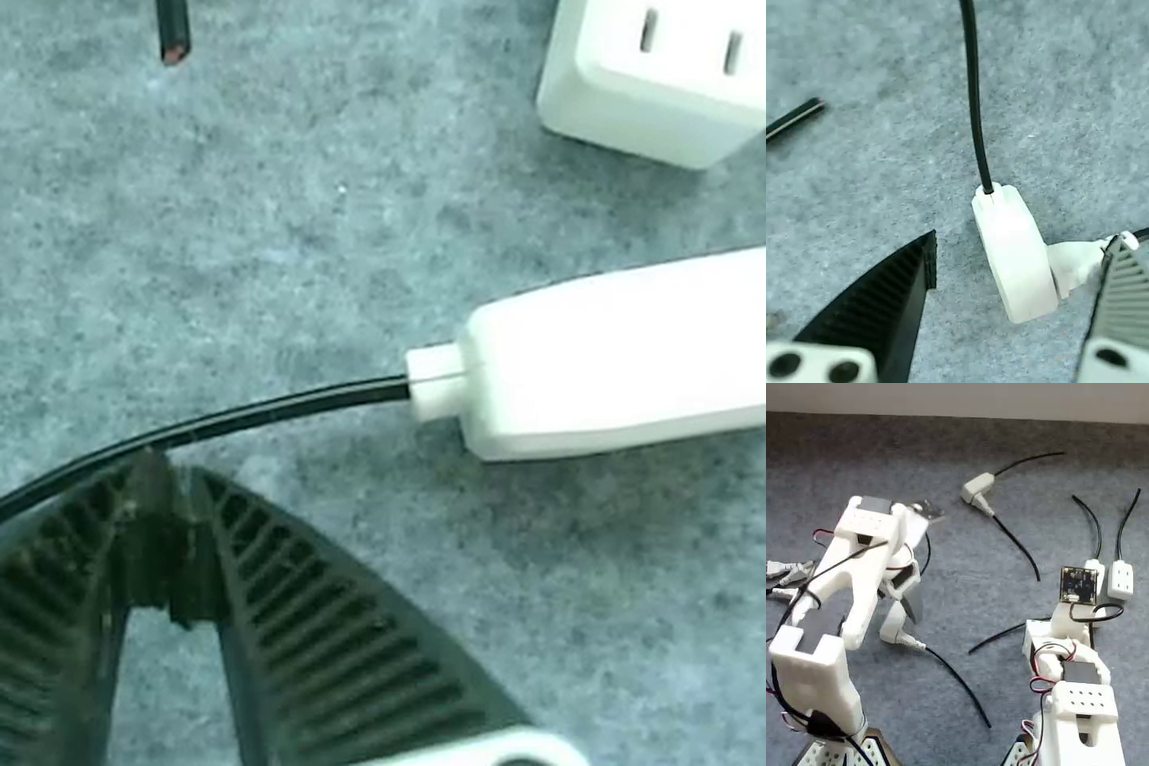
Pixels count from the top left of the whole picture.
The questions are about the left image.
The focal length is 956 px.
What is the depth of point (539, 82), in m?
0.15
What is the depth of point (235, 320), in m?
0.14
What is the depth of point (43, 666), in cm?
8.8
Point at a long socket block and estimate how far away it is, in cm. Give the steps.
Location: (677, 343)
Endpoints: (636, 268), (665, 440)
Size in the image = √((665 - 636)² + (440 - 268)²) = 174 px
Physical size ≈ 2.2 cm
Distance from the camera = focal length · physical size / size in the image = 956 · 2.2 / 174 = 12.1 cm
